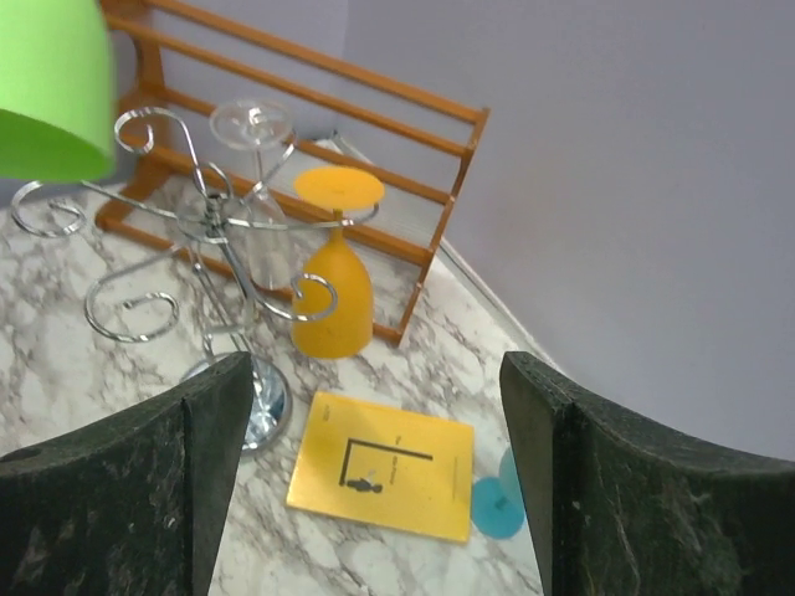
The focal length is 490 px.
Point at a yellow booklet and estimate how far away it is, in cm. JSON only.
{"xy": [377, 465], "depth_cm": 59.5}
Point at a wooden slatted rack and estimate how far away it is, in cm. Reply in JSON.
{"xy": [108, 220], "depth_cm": 73.1}
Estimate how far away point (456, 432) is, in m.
0.646
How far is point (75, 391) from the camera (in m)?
0.586
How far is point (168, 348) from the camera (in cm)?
64.8
